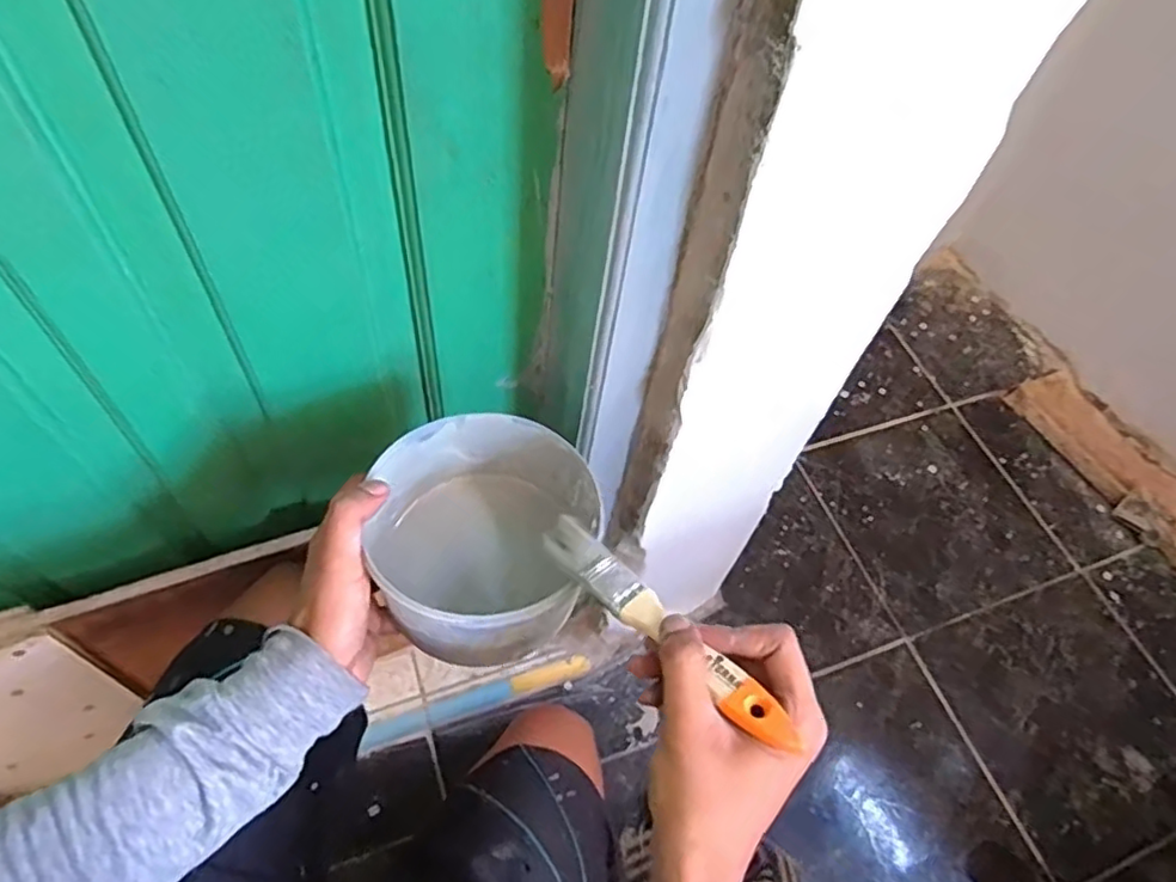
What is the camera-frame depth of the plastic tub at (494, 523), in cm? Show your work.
Edges: (481, 413), (481, 667)
Real span across the view ≈ 15.8 cm
Span in pixels = 667 - 413 = 254 px
Focal length ≈ 720 px
Depth = focal length · real span / span in pixels = 720 · 15.8 / 254 = 44.8 cm
